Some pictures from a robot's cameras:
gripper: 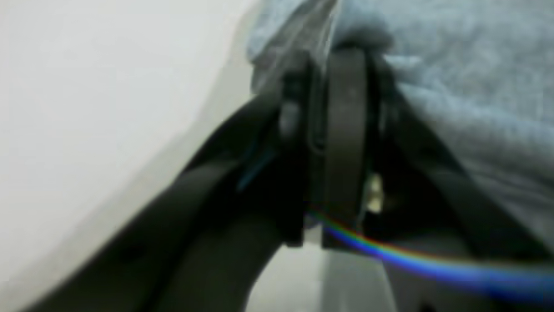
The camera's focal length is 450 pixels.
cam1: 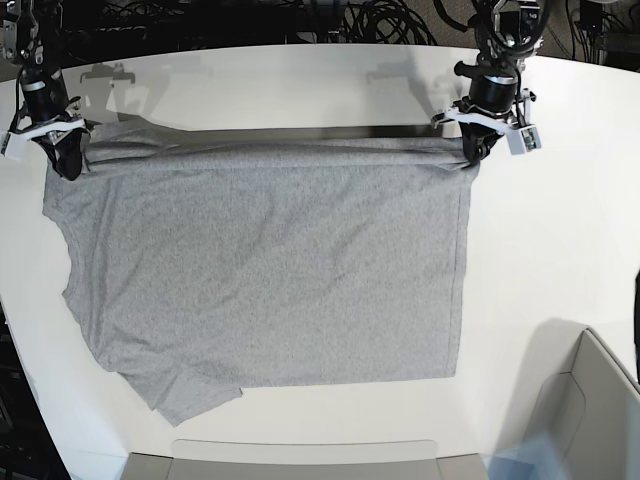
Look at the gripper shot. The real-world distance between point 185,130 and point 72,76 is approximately 4.1 centimeters.
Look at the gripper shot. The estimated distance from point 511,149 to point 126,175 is 12.7 centimeters.
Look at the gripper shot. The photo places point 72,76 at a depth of 15.9 centimeters.
